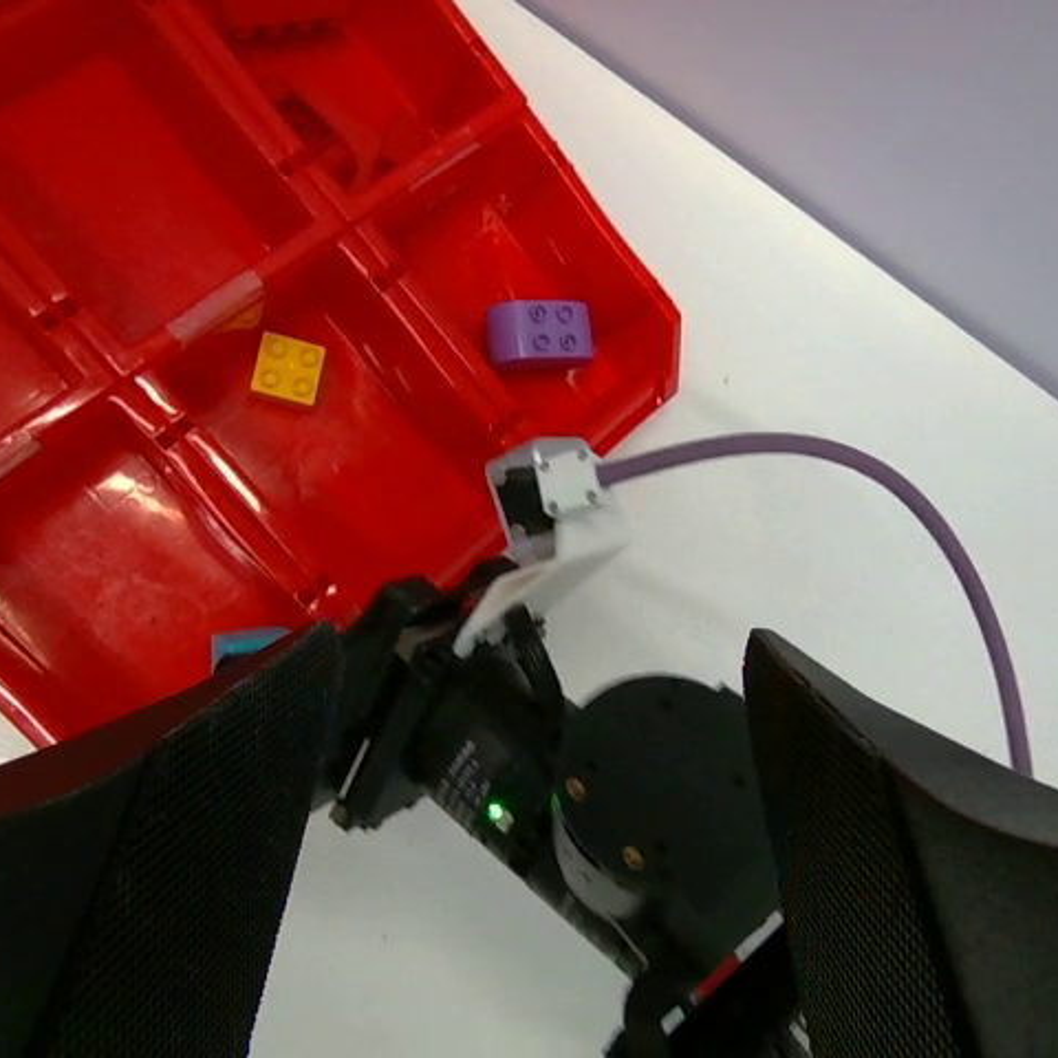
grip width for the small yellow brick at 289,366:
32 millimeters.
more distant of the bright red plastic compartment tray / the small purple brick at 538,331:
The small purple brick.
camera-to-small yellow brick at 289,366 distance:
437 millimeters.
